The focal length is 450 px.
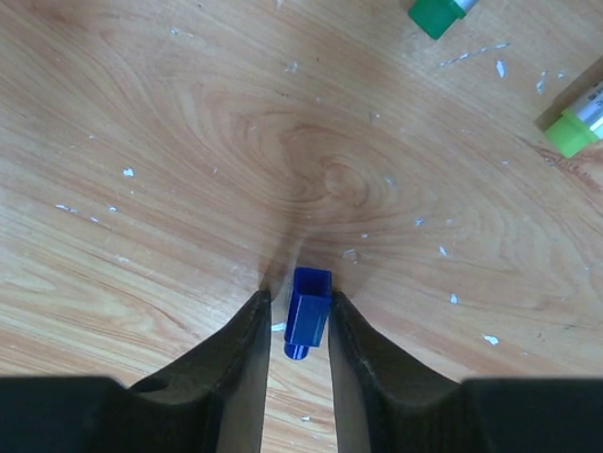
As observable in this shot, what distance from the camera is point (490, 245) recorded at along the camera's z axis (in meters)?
0.13

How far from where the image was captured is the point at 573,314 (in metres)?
0.15

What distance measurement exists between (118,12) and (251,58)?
31 mm

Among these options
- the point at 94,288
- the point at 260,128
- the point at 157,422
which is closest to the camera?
the point at 157,422

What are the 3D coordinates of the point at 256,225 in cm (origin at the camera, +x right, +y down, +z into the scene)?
(-1.4, 0.0, 13.4)

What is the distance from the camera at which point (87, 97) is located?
0.372ft

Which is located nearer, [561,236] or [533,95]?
[533,95]

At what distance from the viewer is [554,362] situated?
16.4 cm

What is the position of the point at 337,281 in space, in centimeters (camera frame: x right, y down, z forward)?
(1.2, 1.8, 14.5)

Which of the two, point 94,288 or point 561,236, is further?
point 94,288

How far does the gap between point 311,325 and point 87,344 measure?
0.09 m

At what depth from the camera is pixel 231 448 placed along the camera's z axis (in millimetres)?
74

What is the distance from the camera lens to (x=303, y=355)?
15.1 cm

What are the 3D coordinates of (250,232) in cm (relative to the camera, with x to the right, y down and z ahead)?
(-1.5, 0.2, 13.5)

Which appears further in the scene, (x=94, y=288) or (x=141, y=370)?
(x=141, y=370)

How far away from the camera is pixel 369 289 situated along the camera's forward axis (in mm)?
147

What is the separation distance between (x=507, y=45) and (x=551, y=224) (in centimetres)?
5.6

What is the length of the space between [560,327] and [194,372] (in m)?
0.13

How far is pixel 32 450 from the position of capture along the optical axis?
31 millimetres

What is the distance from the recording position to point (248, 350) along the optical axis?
95mm

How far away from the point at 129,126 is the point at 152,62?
1.9 centimetres

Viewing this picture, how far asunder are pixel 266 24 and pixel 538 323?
0.427 ft

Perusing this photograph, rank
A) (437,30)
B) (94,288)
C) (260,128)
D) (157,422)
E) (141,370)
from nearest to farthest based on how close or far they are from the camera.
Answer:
1. (157,422)
2. (437,30)
3. (260,128)
4. (94,288)
5. (141,370)
